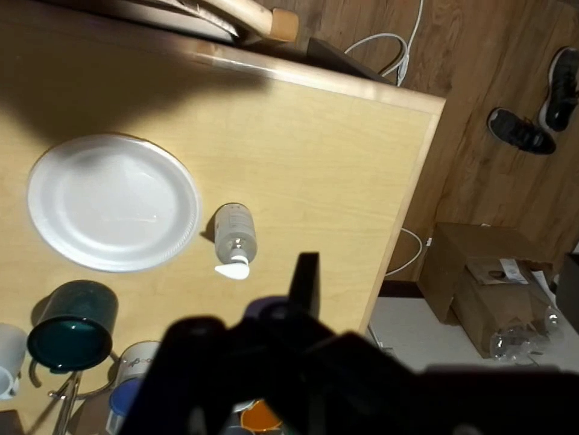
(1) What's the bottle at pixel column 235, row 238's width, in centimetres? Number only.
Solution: 5.8
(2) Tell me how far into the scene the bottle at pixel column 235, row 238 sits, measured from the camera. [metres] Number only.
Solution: 0.611
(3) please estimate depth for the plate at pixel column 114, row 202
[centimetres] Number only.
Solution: 63.3
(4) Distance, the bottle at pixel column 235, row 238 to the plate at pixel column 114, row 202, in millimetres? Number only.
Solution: 187
